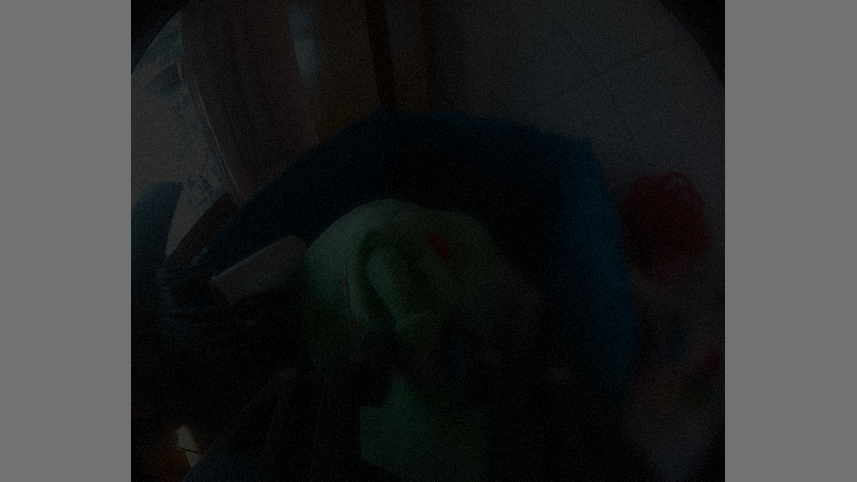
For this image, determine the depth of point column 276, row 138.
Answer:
~887 mm
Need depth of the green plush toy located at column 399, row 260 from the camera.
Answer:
~113 mm
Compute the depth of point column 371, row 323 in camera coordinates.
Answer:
~111 mm
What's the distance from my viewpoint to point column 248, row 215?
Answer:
~224 mm
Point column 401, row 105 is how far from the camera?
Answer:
~561 mm
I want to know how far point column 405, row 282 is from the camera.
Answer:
~109 mm
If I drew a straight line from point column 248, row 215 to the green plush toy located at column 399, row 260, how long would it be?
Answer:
~242 mm
